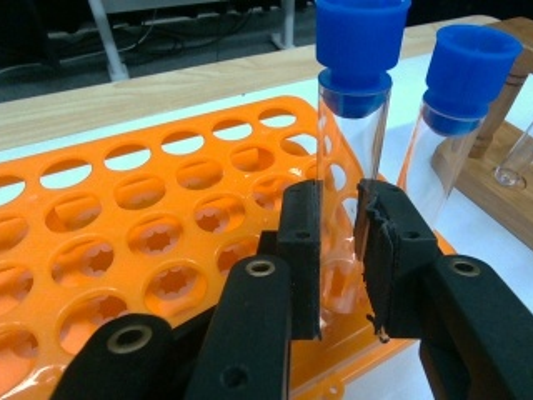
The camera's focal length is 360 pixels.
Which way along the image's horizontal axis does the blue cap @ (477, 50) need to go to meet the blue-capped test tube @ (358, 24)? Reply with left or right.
Left.

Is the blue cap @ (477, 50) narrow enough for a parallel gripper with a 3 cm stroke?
Yes.

